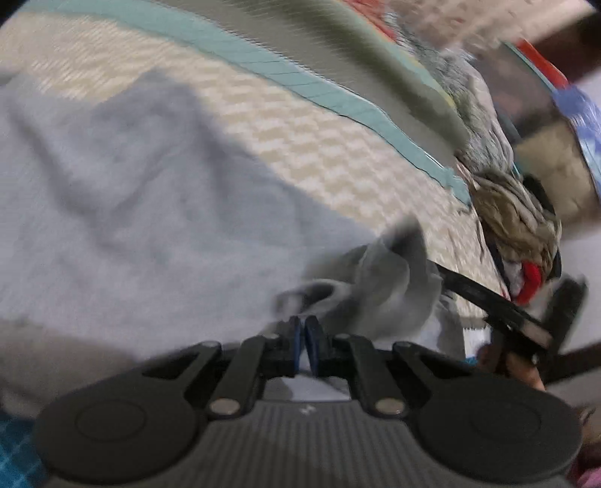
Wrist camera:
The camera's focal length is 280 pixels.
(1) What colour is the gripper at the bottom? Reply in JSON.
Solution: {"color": "black"}
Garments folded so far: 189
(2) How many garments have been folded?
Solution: So far, 189 garments have been folded.
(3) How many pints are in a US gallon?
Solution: There are 8 pints in a US gallon.
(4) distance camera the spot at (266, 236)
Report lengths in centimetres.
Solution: approx. 19.7cm
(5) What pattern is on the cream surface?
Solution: It has a wavy zigzag pattern.
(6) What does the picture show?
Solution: A gripper is positioned over a rumpled piece of fabric on a patterned, bed-like surface, with a second gripper and a pile of cloth items off to the right.
